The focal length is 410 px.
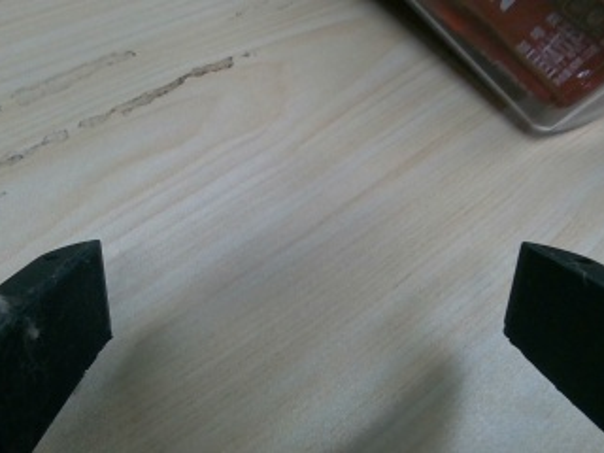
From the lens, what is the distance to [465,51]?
0.153 m

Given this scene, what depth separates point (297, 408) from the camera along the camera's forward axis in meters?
0.099

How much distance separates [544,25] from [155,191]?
0.429 feet

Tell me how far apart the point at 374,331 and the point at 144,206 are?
2.96 inches

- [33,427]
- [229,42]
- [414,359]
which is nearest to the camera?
[33,427]

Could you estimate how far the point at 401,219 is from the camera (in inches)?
5.04

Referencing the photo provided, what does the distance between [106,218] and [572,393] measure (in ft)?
0.387

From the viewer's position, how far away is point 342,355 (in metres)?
0.107

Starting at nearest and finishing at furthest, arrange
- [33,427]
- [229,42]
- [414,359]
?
[33,427]
[414,359]
[229,42]

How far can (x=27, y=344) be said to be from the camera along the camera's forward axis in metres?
0.058

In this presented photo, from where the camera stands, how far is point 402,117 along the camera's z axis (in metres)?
0.149

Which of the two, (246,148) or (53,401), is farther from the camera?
(246,148)

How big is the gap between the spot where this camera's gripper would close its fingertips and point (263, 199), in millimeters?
24

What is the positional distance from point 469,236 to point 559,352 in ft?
0.174

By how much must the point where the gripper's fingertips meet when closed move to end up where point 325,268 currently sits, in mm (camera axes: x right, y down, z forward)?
(6, 4, 3)

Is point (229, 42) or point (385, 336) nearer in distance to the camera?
point (385, 336)

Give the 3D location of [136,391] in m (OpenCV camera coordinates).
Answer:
(-0.040, 0.040, 0.096)

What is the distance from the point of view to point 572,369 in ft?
0.253

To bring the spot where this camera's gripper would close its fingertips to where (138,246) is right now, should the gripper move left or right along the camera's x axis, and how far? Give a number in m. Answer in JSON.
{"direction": "left", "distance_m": 0.047}

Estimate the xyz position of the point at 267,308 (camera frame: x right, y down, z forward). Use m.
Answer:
(-0.010, 0.022, 0.110)

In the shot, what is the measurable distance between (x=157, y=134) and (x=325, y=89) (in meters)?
0.063

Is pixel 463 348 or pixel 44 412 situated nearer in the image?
pixel 44 412

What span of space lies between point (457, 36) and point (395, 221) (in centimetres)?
7.7

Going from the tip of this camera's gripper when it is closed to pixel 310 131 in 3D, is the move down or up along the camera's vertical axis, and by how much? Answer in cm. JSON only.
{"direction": "up", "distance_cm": 4.0}

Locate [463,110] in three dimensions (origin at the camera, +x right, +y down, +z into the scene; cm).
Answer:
(5.8, -4.2, 15.4)

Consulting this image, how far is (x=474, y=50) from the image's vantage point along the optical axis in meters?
0.149

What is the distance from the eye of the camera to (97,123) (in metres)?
0.132
